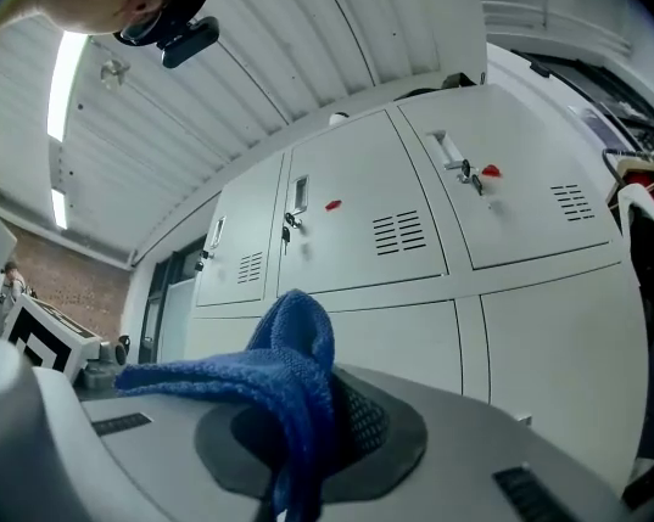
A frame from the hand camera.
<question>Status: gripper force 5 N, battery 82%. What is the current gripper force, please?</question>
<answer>The gripper force is 5 N.</answer>
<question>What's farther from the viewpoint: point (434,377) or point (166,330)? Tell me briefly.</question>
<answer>Point (166,330) is deeper.</answer>
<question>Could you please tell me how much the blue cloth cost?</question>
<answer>Sorry, the photo can't tell me that.</answer>
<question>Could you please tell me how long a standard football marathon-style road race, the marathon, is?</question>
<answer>A marathon is 42.195 kilometres long.</answer>
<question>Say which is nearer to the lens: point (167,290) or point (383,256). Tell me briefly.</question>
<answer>Point (383,256), it seems.</answer>
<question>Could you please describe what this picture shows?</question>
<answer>A blue cloth is held by a dark gripper in front of white metal lockers with keys in their locks, in a room with a ribbed white ceiling and strip lights.</answer>
